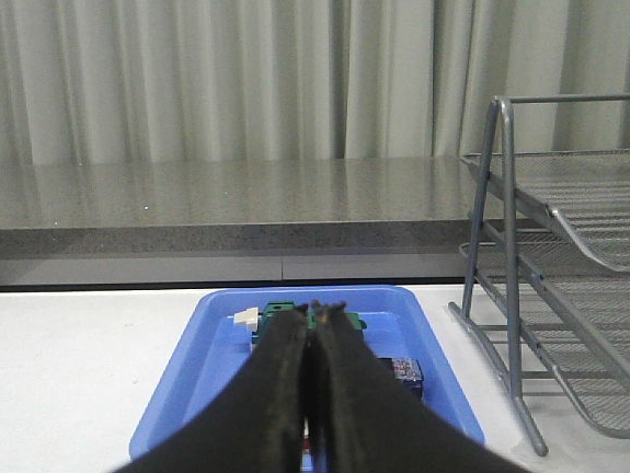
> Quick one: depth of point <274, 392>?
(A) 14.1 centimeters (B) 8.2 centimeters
(B)
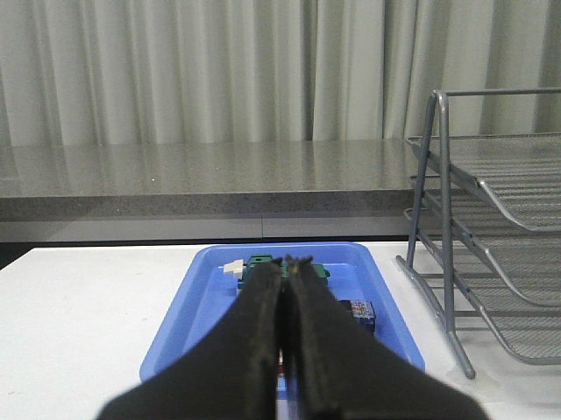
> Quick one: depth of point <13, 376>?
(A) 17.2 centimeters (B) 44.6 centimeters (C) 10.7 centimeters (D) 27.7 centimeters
(B)
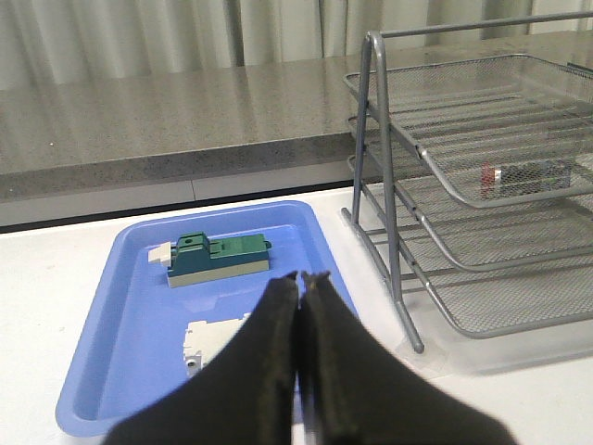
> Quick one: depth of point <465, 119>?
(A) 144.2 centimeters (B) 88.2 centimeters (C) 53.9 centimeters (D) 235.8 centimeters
(C)
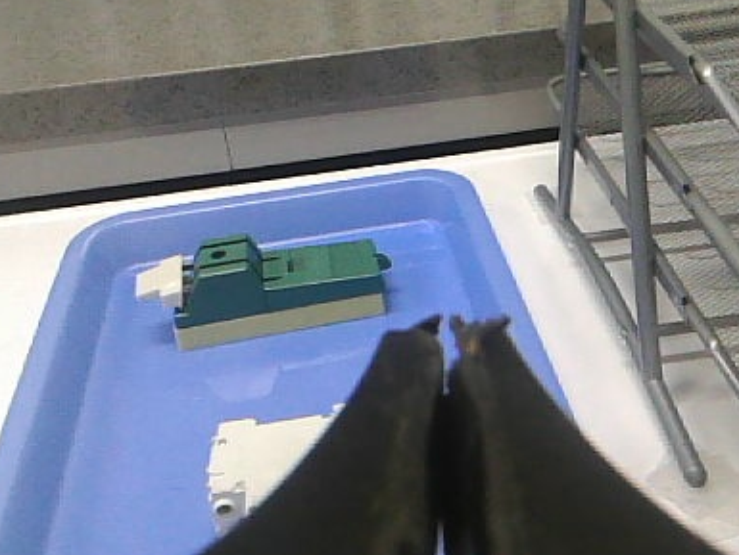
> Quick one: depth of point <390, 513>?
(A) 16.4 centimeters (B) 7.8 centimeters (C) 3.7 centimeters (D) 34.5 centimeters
(B)
